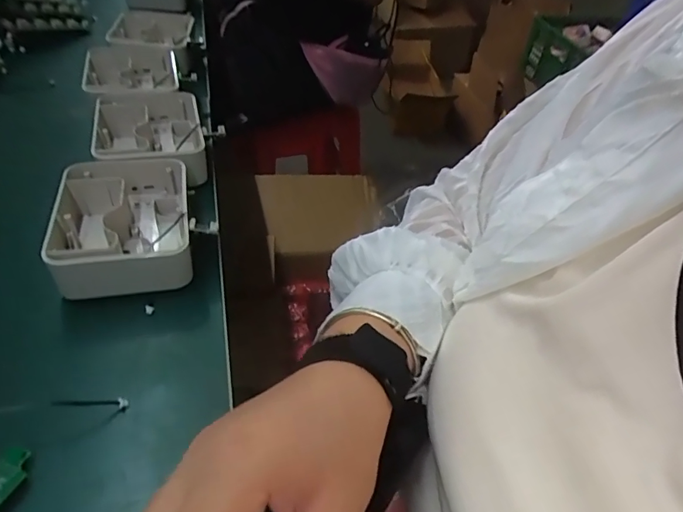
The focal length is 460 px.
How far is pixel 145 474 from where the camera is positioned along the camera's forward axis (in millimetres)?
268

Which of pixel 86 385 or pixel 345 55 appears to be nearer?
pixel 86 385

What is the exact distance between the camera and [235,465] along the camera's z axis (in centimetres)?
17.1

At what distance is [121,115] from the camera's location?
0.487 meters

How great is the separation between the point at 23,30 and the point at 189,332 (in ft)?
1.768

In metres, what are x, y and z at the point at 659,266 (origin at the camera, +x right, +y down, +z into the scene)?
(0.115, 0.004, 0.168)

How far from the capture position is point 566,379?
18.9 cm

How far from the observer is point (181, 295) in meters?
0.363

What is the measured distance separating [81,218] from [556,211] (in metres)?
0.383

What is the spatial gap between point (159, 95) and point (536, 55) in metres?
1.976

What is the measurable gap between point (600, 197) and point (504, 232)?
0.156 ft

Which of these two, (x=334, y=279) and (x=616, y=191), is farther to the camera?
(x=334, y=279)

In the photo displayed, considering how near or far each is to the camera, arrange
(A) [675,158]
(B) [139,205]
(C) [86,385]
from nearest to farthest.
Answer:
(A) [675,158]
(C) [86,385]
(B) [139,205]

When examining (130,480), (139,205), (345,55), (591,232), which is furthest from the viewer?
(345,55)

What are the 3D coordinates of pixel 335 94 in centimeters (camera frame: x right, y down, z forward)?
(-1.4, -37.4, 107.2)

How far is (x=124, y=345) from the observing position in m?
0.332

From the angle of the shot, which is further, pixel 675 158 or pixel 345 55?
pixel 345 55

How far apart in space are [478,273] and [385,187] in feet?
5.052

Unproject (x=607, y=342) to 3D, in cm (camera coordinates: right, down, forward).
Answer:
(10.2, 3.3, 17.8)

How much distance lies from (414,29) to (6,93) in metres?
1.929

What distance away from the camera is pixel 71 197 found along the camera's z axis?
15.56 inches

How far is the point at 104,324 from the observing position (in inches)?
13.40

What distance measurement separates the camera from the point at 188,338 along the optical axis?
34.6 cm
